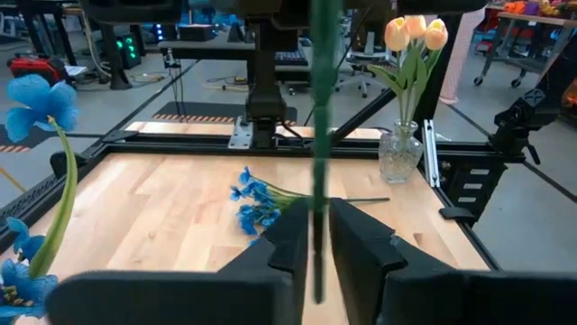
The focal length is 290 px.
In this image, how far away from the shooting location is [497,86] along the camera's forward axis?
420.9 cm

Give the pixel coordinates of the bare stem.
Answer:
[315, 229]

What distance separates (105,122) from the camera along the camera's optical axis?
2851mm

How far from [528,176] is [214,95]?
10.674 feet

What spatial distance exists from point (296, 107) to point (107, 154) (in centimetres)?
269.5

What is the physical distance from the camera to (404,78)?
0.502 metres

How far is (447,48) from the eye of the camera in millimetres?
581

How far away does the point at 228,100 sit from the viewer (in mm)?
3431

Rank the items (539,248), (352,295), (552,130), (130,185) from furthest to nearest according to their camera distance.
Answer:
(552,130) → (539,248) → (130,185) → (352,295)

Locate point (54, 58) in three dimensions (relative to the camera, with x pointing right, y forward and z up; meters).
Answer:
(-2.719, 3.318, 1.229)

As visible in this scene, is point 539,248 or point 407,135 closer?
point 407,135

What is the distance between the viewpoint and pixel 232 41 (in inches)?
46.37

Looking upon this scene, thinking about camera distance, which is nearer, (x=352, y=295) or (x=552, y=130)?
(x=352, y=295)

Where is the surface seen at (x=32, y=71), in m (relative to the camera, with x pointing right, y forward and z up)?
(-2.906, 3.252, 1.052)

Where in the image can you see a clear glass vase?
[398, 153]

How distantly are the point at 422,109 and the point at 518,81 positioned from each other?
4695 mm

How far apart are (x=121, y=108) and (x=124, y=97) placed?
0.353 meters

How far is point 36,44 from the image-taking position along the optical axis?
3.446 meters

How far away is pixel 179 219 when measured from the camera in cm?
50.7
